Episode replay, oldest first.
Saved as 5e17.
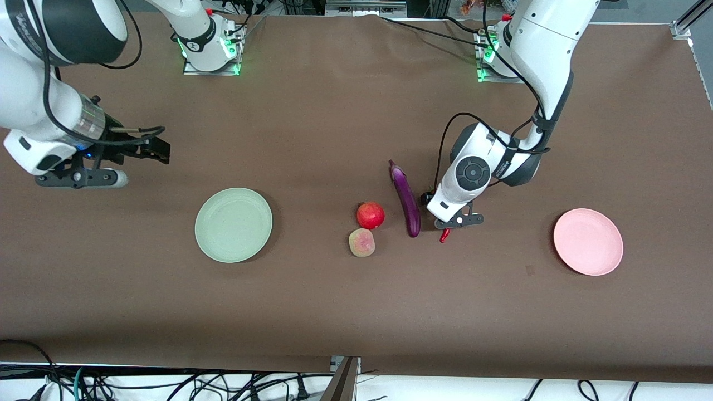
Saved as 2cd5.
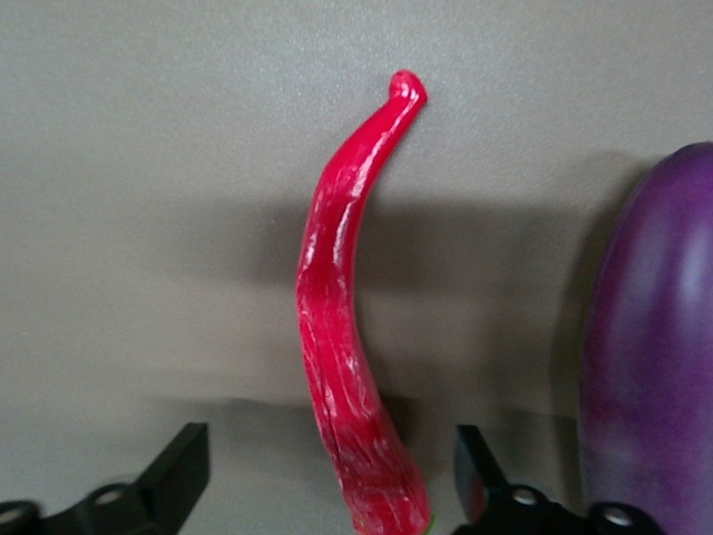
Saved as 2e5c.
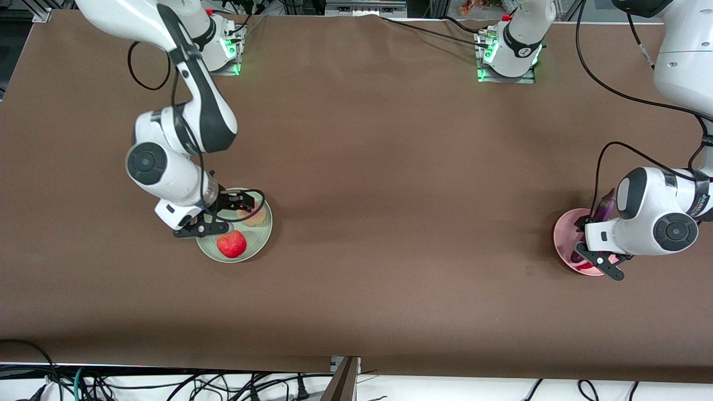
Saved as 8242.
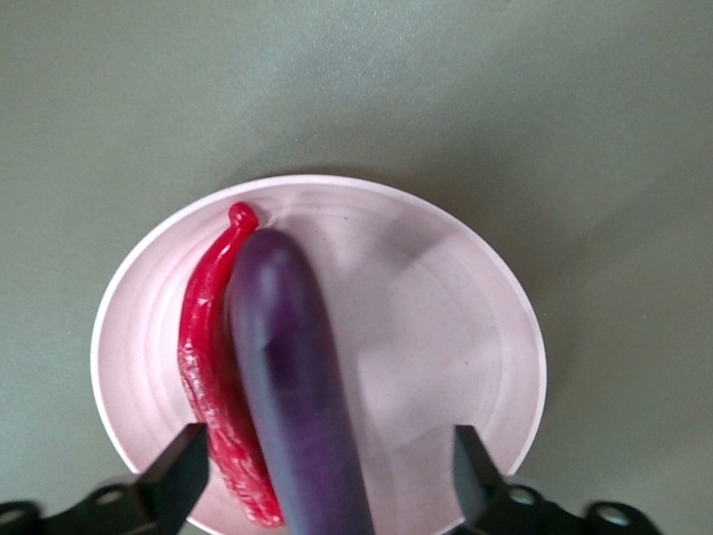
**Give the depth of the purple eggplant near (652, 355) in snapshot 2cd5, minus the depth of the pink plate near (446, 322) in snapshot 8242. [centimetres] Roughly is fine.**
-8 centimetres.

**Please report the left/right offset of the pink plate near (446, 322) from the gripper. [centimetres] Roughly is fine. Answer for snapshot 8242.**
5 centimetres to the right.

